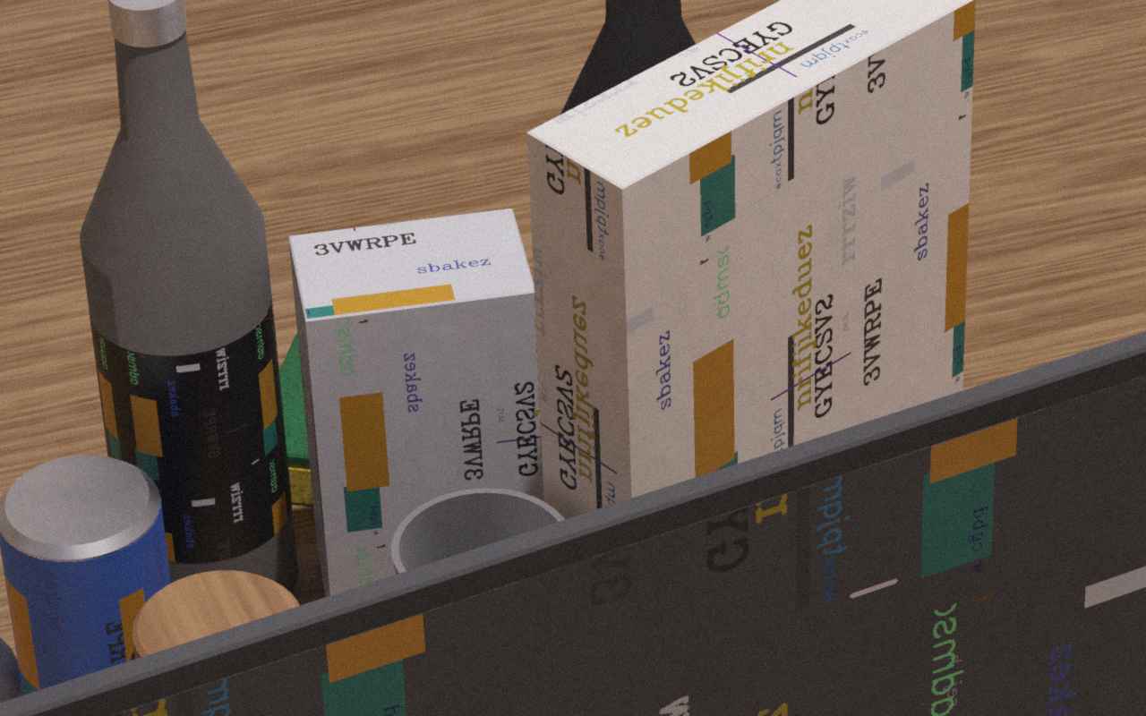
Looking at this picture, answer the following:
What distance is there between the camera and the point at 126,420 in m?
1.645

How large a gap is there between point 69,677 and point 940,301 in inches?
15.38

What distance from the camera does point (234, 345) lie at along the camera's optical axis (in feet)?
5.323

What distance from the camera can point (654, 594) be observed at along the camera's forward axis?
105.3 cm

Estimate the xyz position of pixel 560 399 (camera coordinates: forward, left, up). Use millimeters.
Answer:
(1568, 5, -16)

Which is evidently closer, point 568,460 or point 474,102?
point 568,460

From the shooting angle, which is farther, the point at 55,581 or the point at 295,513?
the point at 295,513

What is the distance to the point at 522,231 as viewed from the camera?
1940 millimetres

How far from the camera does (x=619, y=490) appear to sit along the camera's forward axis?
61.56 inches

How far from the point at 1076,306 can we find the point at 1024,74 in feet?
0.668

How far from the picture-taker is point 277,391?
166.6cm

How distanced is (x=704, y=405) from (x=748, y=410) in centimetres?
2.8

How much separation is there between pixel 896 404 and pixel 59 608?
1.177 feet

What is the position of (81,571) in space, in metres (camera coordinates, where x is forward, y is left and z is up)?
(1.566, 0.195, -0.085)

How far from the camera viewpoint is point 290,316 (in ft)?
6.200

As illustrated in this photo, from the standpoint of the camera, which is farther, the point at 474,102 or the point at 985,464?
the point at 474,102

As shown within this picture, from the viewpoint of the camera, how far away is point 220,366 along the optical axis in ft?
5.328

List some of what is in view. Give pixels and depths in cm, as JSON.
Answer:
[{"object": "bottle", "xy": [186, 316], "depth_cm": 160.4}]
